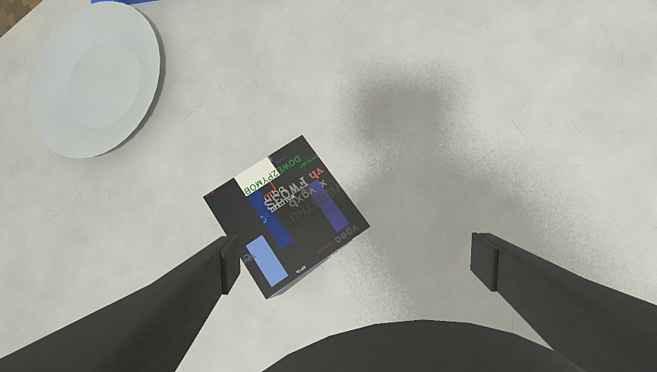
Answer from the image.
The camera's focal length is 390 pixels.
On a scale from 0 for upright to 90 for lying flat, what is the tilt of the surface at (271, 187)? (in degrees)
72
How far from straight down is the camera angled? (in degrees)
18
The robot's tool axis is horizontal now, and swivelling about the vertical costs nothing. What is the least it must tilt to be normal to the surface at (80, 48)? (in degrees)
68
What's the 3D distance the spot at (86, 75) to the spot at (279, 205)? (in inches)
13.1
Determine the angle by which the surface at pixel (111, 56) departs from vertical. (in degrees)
90
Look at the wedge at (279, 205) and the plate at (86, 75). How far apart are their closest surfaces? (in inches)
5.3
